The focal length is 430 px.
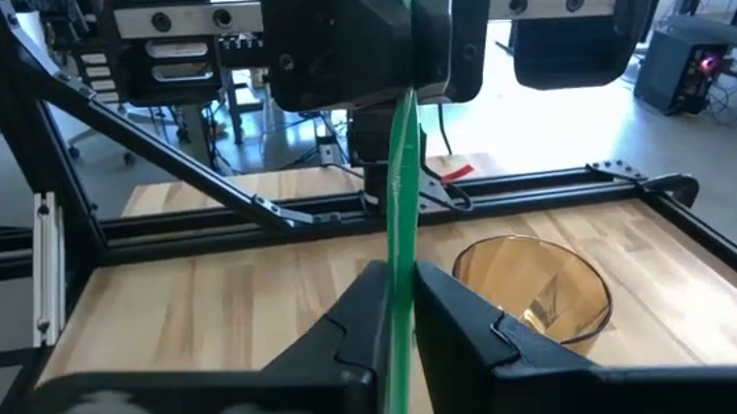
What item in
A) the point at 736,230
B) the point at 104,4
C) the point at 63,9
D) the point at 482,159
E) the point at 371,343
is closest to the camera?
the point at 371,343

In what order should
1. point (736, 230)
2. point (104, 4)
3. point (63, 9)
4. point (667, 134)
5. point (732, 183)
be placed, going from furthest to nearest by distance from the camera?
point (667, 134) > point (732, 183) > point (736, 230) > point (63, 9) > point (104, 4)

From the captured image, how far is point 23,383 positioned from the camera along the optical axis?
376 mm

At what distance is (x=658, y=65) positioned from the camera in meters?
2.976

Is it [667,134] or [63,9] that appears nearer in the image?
[63,9]

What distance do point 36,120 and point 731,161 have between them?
310.8 cm

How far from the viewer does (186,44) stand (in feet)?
0.511

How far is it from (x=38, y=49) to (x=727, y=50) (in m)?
3.619

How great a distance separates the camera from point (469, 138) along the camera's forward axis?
2.718 metres

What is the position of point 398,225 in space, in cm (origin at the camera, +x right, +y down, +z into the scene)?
(0.7, 0.4, 9.8)

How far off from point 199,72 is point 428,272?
0.399ft

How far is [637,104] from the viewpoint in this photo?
3.140 meters

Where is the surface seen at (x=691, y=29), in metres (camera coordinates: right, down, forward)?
(2.192, -1.204, 2.885)

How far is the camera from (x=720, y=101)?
9.780 feet

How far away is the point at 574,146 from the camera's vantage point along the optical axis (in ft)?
8.505

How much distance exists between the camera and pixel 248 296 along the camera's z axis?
0.463m

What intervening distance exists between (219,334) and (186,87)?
316mm

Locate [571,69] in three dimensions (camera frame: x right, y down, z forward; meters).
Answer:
(0.077, -0.053, 0.163)

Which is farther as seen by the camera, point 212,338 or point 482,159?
point 482,159

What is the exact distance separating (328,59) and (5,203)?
108.23 inches

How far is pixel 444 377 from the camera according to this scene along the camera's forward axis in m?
0.082

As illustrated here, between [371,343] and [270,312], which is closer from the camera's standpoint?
[371,343]

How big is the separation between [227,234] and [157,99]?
38.1cm
